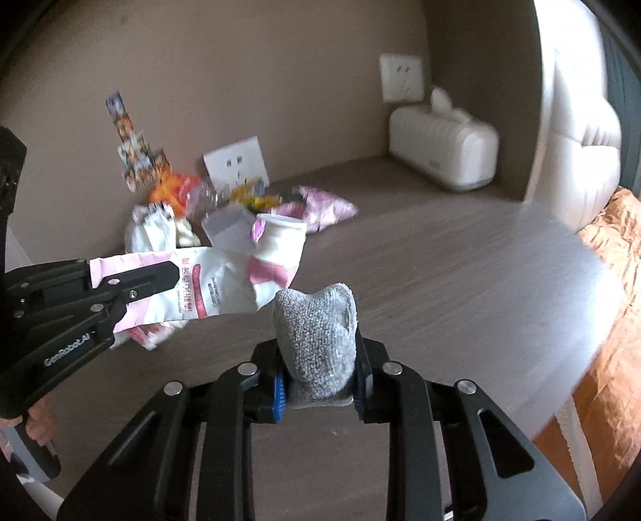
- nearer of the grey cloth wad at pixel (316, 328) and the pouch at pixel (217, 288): The grey cloth wad
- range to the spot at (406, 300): 19.0 cm
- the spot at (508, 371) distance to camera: 12.7 cm
